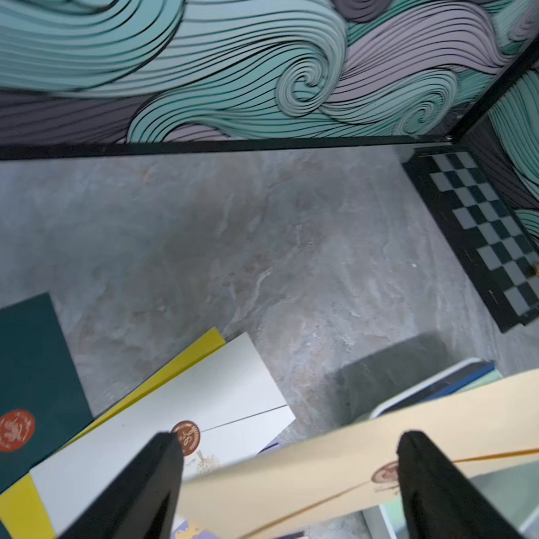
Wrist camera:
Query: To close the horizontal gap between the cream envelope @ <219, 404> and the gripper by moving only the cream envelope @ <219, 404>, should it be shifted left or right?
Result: right
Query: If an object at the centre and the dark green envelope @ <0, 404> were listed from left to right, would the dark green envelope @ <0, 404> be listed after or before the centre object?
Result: before
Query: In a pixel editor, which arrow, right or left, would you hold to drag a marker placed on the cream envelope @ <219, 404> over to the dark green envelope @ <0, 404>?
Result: left
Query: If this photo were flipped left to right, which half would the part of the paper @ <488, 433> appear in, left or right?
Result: left
